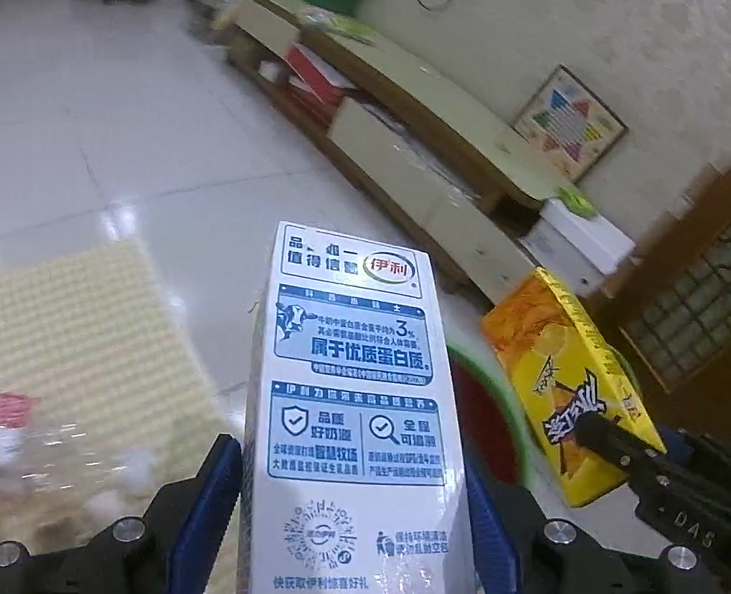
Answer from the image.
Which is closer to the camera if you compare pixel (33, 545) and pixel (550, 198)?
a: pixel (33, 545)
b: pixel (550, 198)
a
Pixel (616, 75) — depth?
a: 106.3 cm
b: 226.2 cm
a
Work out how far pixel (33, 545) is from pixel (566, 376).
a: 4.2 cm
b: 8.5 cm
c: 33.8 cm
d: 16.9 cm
c
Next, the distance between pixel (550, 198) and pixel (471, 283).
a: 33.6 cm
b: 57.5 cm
a
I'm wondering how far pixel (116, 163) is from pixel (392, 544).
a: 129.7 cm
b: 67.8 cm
a
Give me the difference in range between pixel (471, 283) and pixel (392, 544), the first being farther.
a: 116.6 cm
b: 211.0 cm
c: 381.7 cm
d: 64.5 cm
a
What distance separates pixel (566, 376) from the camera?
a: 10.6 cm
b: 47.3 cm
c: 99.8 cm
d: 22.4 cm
d
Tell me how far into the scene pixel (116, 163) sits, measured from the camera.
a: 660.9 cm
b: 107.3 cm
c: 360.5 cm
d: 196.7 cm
b
